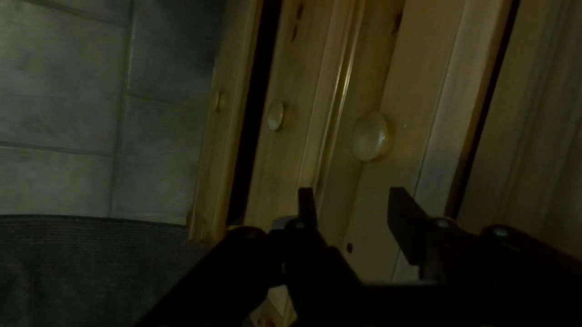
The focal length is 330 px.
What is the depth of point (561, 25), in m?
0.19
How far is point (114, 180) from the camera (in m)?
0.86
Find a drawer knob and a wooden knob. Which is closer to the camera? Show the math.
Drawer knob: at (275, 116), depth ≈ 49.7 cm
Wooden knob: at (370, 135), depth ≈ 31.6 cm
Depths: 31.6 < 49.7
Closer to the camera: wooden knob
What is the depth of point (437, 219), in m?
0.13
